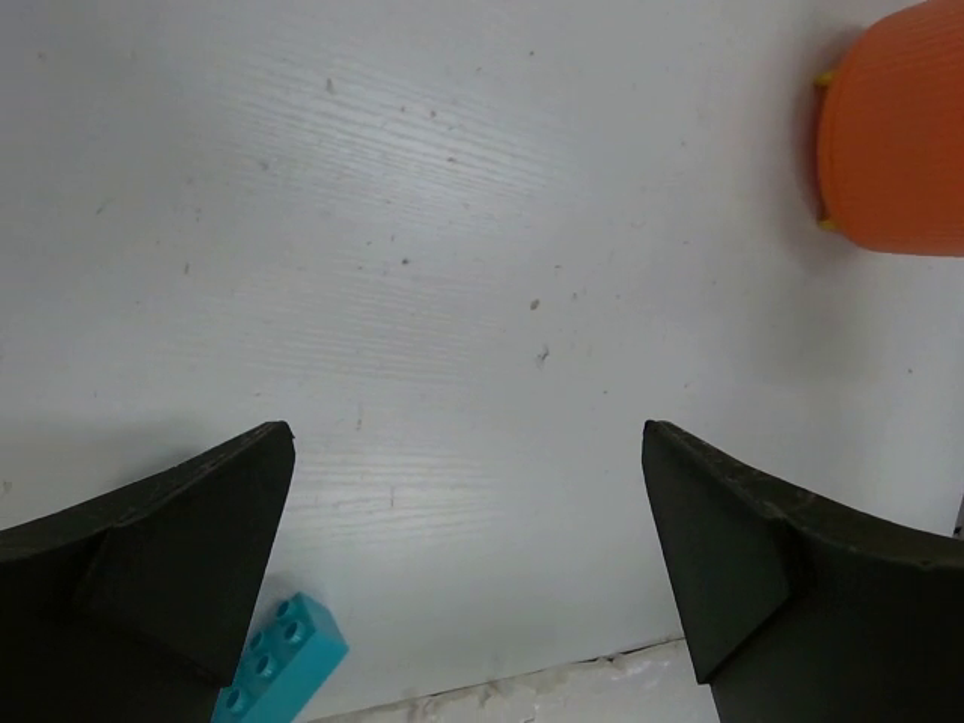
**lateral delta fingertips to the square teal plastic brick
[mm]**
About 68 mm to the left.

